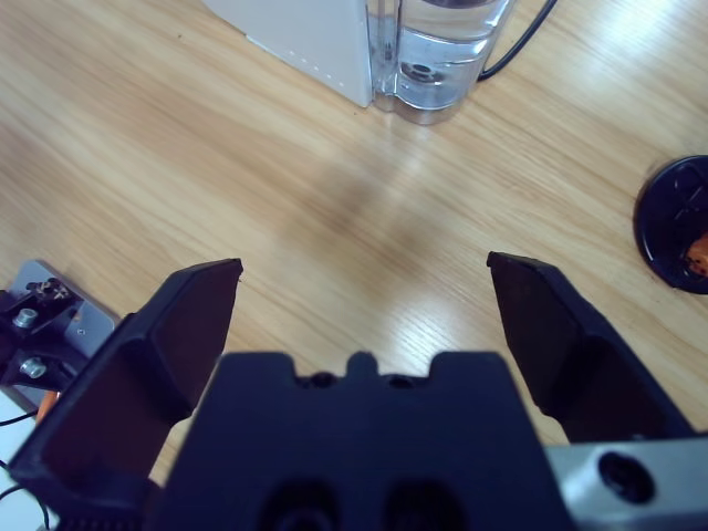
Q: Out of the spot at pixel (x=340, y=271) and the spot at pixel (x=396, y=50), which one is the farther away?
(A) the spot at pixel (x=340, y=271)
(B) the spot at pixel (x=396, y=50)
A: A
Q: Depth estimate for the spot at pixel (x=678, y=54), please.
(A) 14.0 centimetres
(B) 88.8 centimetres
(C) 47.9 centimetres
(D) 25.9 centimetres
A: D
Q: Estimate how far from the lens the spot at pixel (x=160, y=174) is.
(A) 18.1 centimetres
(B) 29.0 centimetres
(C) 11.3 centimetres
(D) 46.5 centimetres
A: B
